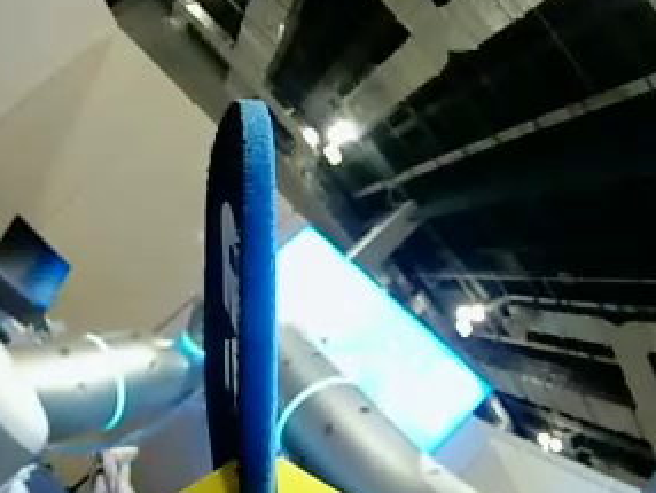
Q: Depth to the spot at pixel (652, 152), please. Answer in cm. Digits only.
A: 390.1
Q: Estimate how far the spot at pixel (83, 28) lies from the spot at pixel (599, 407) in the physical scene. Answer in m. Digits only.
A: 8.073
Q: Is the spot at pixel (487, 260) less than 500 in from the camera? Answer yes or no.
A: yes
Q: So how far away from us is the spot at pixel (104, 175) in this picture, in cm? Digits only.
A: 220.3
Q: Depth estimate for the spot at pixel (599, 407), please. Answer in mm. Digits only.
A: 6594
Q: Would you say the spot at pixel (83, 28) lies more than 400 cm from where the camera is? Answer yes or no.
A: no
